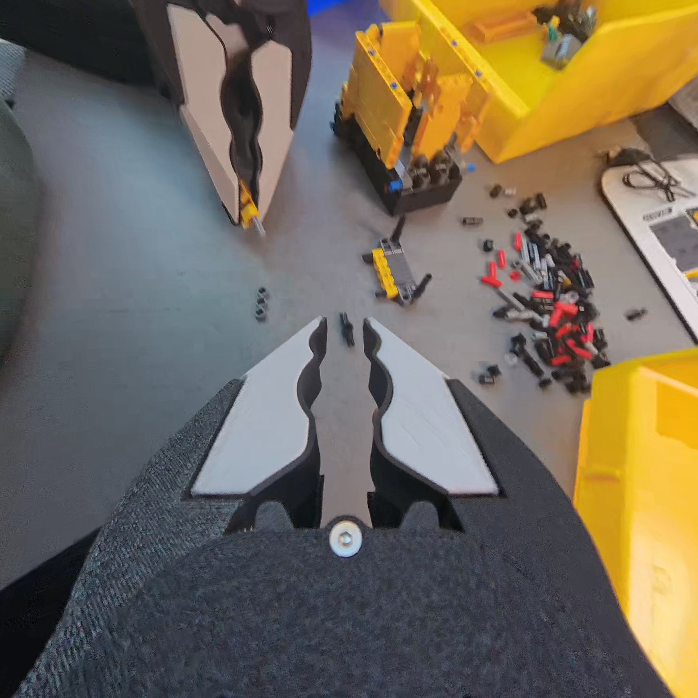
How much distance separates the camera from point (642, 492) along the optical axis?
0.453 feet

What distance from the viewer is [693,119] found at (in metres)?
0.33

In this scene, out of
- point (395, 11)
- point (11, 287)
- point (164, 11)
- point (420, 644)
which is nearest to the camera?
point (420, 644)

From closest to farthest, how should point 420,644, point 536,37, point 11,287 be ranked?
point 420,644 < point 11,287 < point 536,37

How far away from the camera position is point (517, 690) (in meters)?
0.04

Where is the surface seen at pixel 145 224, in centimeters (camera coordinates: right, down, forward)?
(-14.2, -8.7, 20.5)

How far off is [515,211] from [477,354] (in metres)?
0.14

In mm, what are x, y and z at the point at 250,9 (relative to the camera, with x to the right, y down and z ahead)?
(-55, -188, 162)

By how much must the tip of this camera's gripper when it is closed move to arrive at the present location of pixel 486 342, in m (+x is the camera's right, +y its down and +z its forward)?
(0.100, 0.010, 0.060)

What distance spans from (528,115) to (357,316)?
199mm

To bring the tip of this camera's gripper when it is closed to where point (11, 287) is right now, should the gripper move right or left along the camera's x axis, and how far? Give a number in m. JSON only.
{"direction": "left", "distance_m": 0.195}

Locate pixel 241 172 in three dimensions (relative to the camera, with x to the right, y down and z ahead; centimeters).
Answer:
(-8.4, -13.8, 23.0)

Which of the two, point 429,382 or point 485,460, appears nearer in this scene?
point 485,460

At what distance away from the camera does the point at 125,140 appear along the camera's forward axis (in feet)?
0.74

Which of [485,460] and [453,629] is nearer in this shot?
[453,629]

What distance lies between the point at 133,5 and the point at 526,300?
287 millimetres

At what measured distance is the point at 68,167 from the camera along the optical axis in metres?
0.21

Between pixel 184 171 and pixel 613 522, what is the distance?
343mm

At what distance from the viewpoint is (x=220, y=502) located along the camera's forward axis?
6.1cm

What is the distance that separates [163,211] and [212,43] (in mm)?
104

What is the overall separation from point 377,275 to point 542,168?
0.21 m

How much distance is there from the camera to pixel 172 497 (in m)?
0.06

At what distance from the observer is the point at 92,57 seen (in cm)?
23.2

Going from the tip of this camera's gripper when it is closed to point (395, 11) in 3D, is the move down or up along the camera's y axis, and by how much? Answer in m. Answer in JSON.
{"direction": "up", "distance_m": 0.296}

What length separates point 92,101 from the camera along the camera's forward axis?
0.762 ft

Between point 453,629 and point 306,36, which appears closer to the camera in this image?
point 453,629

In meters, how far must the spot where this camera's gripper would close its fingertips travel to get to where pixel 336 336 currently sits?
0.05
